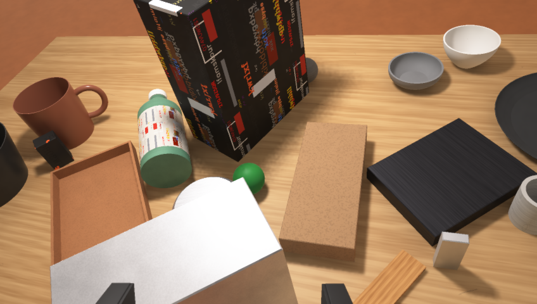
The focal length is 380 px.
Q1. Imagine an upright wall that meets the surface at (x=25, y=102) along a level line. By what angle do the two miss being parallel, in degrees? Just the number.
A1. 0

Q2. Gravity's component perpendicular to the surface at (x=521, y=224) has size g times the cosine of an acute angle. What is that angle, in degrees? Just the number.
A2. 87

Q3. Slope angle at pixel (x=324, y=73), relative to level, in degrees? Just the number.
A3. 0

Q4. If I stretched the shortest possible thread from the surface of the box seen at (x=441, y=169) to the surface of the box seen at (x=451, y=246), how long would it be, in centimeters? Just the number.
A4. 1.4

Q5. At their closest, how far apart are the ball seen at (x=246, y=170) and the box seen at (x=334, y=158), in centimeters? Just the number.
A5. 4.0

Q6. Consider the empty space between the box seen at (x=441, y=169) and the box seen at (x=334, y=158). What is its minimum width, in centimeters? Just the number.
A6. 0.5

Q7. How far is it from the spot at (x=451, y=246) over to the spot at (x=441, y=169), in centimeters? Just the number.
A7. 12.2

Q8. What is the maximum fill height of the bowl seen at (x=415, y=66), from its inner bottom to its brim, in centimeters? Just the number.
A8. 2.4

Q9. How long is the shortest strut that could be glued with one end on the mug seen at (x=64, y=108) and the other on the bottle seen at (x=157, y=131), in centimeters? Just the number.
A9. 7.3

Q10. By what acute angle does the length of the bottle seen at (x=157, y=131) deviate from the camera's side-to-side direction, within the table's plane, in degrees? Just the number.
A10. 74

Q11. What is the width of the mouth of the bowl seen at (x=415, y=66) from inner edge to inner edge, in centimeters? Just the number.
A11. 7.6

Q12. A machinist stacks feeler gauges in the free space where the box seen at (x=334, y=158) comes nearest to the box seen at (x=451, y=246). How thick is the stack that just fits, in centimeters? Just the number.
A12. 8.2

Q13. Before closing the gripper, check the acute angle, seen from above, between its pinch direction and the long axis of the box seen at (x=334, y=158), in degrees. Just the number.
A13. 76

